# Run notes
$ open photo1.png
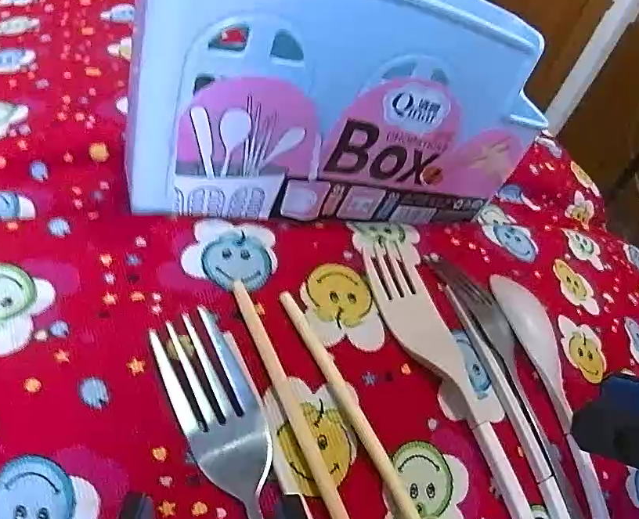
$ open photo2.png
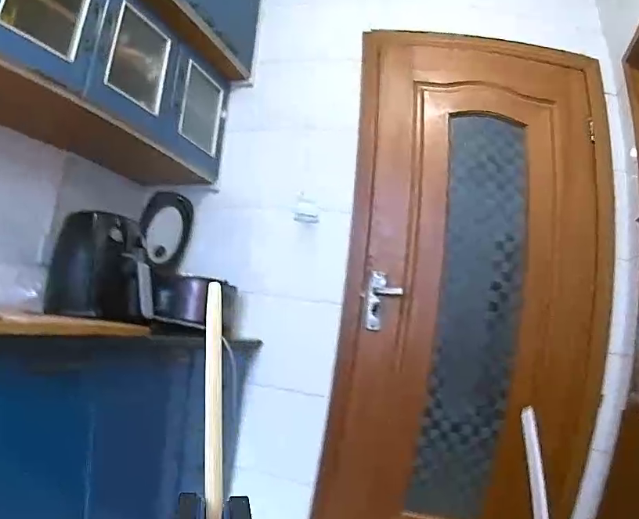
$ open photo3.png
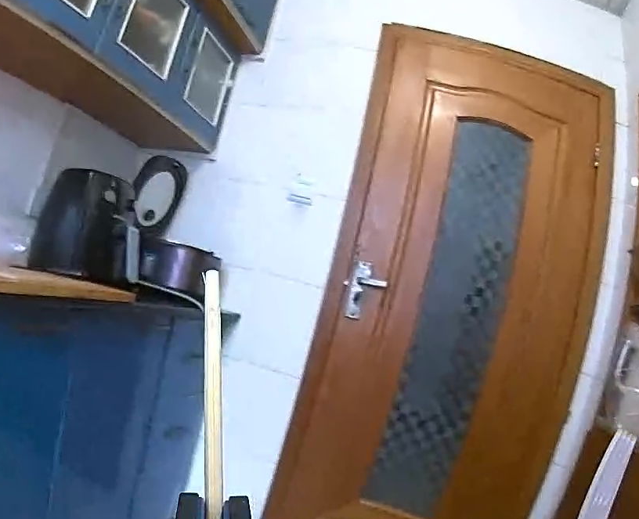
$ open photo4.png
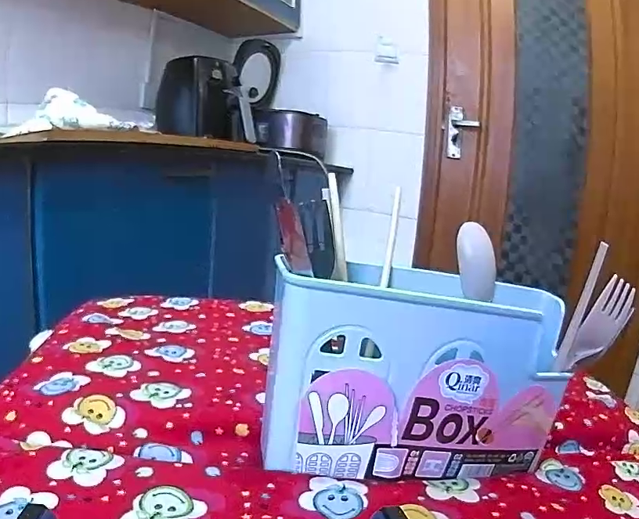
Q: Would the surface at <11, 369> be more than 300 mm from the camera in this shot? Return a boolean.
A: true
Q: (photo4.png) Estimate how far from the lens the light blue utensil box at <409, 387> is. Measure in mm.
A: about 243 mm
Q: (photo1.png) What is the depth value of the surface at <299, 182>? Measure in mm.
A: about 194 mm
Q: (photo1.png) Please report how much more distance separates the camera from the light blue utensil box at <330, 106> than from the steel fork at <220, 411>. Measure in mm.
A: about 34 mm
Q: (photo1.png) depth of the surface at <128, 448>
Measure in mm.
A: about 120 mm
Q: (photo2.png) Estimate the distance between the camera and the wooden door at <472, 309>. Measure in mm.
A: about 1431 mm
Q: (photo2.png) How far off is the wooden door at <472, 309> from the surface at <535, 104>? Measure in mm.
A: about 752 mm
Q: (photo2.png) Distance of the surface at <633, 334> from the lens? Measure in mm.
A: about 1244 mm
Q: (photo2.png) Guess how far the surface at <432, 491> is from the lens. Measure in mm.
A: about 1352 mm
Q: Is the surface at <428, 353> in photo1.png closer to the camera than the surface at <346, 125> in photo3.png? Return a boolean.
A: true
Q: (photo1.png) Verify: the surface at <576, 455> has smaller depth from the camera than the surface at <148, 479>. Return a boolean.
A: false
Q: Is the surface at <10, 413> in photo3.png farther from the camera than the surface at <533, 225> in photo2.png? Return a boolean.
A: false
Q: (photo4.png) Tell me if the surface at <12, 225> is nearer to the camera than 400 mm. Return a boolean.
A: false
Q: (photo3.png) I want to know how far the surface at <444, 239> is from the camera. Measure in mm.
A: about 1498 mm
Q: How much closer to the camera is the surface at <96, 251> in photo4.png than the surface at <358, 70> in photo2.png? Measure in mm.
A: 896 mm
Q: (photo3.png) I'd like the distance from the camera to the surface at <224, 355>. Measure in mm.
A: about 1562 mm
